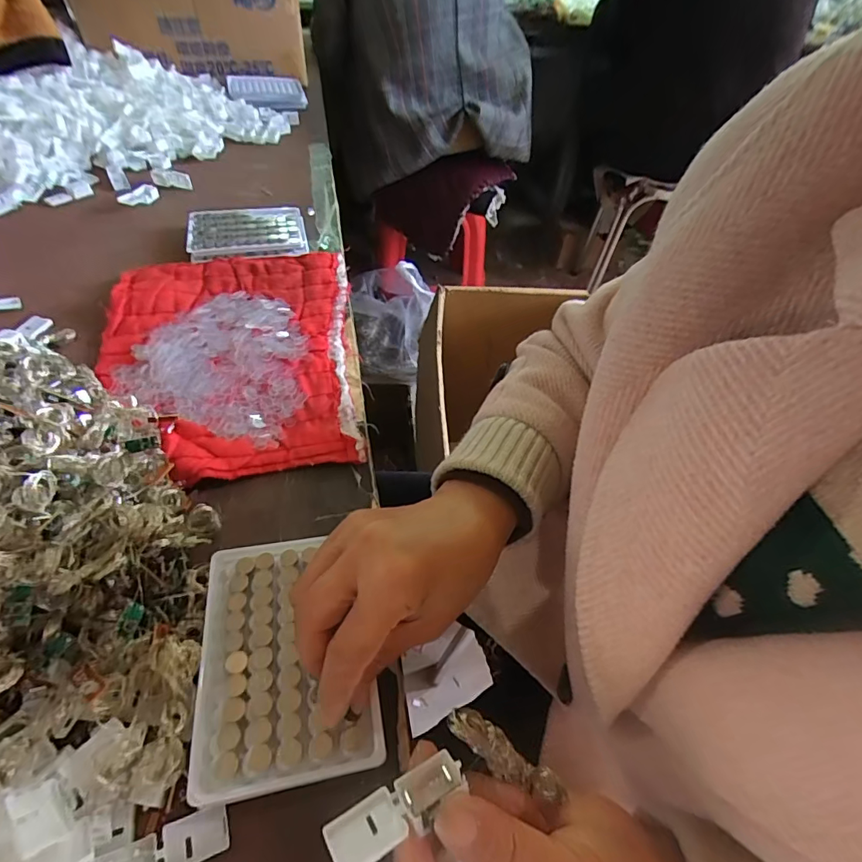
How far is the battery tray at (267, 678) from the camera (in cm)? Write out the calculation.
Edges: (291, 540), (289, 789)
Real span ≈ 14.2 cm
Span in pixels = √((291 − 289)² + (789 − 540)²) = 249 px
Focal length ≈ 470 px
Depth = focal length × real span / span in pixels = 470 × 14.2 / 249 = 26.8 cm
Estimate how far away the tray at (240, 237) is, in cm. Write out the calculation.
Edges: (185, 237), (305, 230)
Real span ≈ 14.5 cm
Span in pixels = √((305 − 185)² + (237 − 230)²) = 120 px
Depth = focal length × real span / span in pixels = 470 × 14.5 / 120 = 56.8 cm
